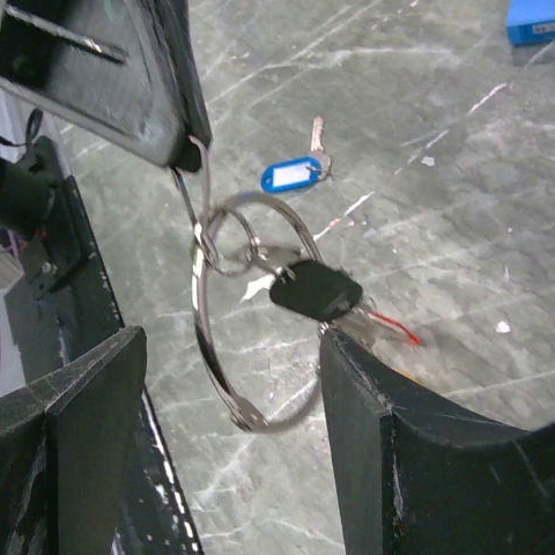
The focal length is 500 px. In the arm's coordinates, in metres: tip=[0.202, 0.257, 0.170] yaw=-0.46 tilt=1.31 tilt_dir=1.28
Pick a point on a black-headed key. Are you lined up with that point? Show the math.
Black-headed key: pixel (313, 289)
Where the gripper would land if it went straight down: (401, 404)
Offset right in the image ≈ 0.014 m, after correcting for the viewing angle (in raw pixels, the point is left of the landing spot)
Offset up in the image ≈ 0.021 m
Image right, in the arm's axes = (cos(yaw), sin(yaw)) = (cos(-0.46), sin(-0.46)) = (0.896, -0.444)
Image up, in the arm's axes = (-sin(yaw), cos(yaw)) = (0.444, 0.896)
Move = offset right · image right + offset up · image up = 0.014 · (0.896, -0.444) + 0.021 · (0.444, 0.896) = (0.022, 0.013) m
New position = tip + move = (0.202, 0.257) + (0.022, 0.013) = (0.224, 0.270) m
Distance to move = √(0.022² + 0.013²) = 0.026 m
Lined up (within 0.02 m)? 0.026 ≥ 0.02, so no
